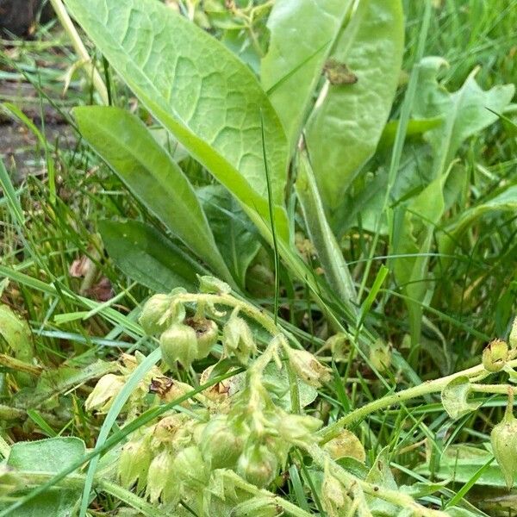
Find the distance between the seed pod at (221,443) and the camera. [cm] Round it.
about 20 cm
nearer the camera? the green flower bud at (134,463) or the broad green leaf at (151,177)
the green flower bud
